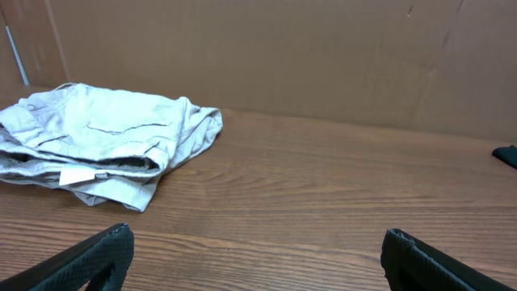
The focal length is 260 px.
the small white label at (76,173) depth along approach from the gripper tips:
182 millimeters
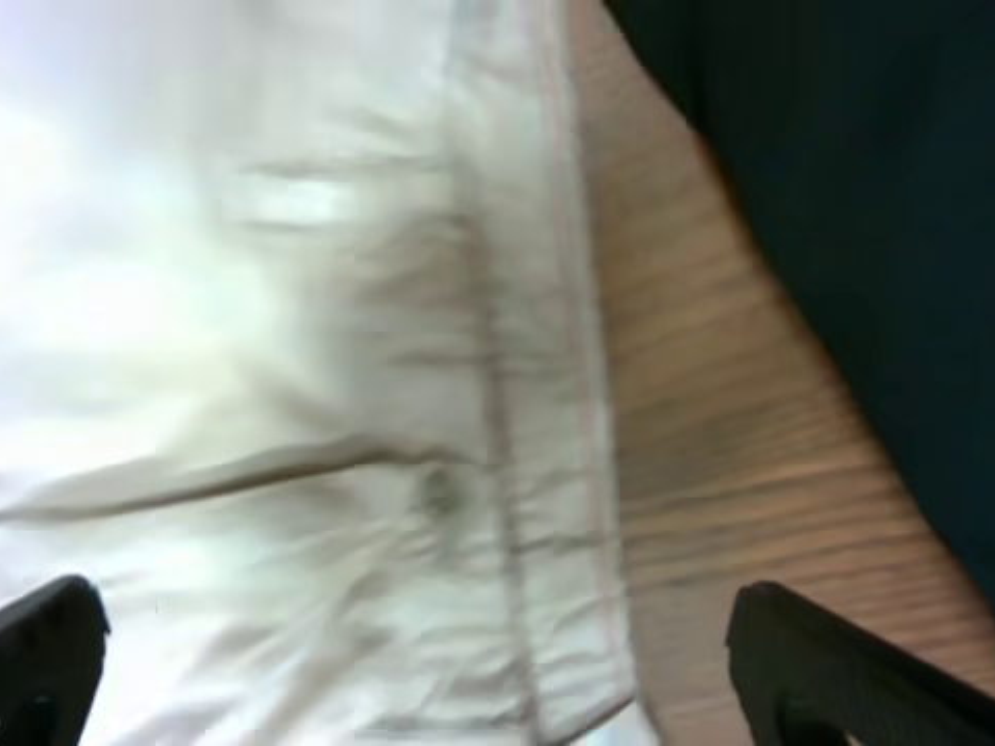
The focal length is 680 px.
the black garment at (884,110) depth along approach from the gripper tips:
108 millimeters
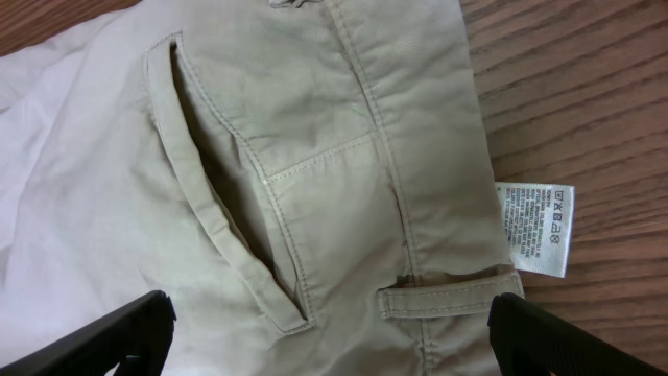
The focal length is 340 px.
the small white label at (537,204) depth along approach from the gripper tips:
68 millimeters
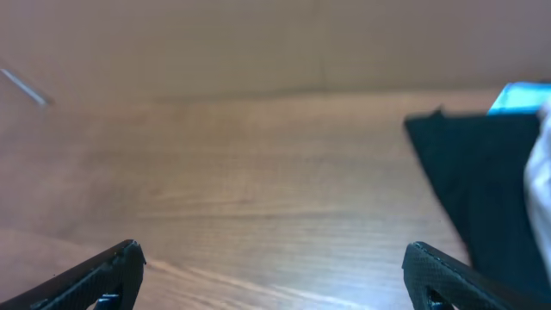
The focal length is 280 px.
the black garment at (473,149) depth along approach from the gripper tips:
297 millimeters
